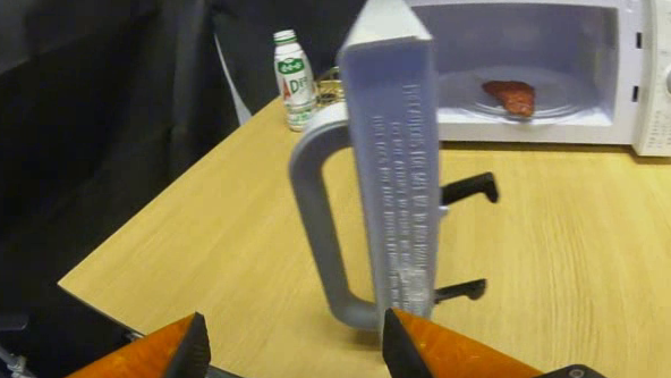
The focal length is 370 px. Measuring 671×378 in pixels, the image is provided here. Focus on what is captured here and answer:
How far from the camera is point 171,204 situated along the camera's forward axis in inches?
21.23

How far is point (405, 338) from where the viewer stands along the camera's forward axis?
0.126 meters

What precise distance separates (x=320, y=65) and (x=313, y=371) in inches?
36.21

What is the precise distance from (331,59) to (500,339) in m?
0.907

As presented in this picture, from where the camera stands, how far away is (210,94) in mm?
1025

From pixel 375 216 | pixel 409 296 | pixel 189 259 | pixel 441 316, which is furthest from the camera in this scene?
pixel 189 259

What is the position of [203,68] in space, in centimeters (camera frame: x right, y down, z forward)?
(-37.7, -39.9, 97.4)

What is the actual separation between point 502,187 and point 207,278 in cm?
36.7

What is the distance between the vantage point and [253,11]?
0.929m

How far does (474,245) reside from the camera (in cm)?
36.0

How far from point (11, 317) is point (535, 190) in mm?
805

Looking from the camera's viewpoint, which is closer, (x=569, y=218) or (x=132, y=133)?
(x=569, y=218)

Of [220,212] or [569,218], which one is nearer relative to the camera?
[569,218]

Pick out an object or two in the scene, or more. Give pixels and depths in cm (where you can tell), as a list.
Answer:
- food (510, 97): 46.9 cm
- door (393, 170): 14.9 cm
- microwave (569, 67)

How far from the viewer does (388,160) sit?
14.6cm

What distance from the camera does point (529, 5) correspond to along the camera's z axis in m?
0.338

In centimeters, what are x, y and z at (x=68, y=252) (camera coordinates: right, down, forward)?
(-62.9, 18.9, 71.2)

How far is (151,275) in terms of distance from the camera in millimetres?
410
